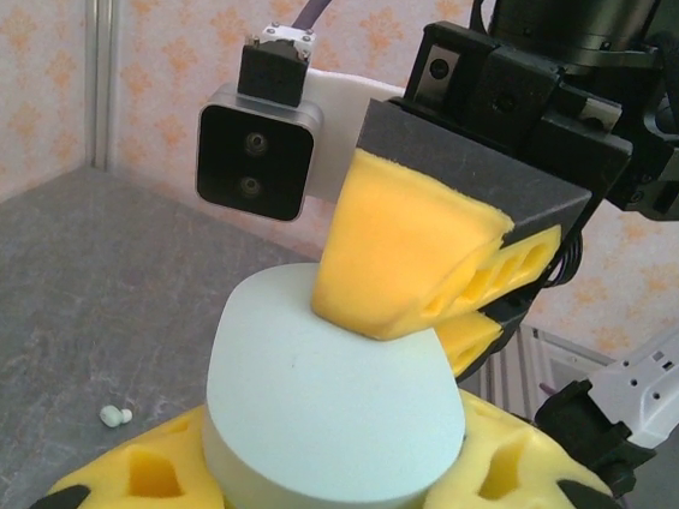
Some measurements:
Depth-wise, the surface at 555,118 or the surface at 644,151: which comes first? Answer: That would be the surface at 555,118.
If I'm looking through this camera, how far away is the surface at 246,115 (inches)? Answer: Maybe 6.2 inches.
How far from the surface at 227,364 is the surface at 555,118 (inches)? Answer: Approximately 4.2 inches.
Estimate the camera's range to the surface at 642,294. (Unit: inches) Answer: The depth is 28.2 inches.
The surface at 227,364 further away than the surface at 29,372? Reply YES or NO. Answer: NO
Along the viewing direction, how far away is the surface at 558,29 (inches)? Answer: 6.9 inches from the camera.
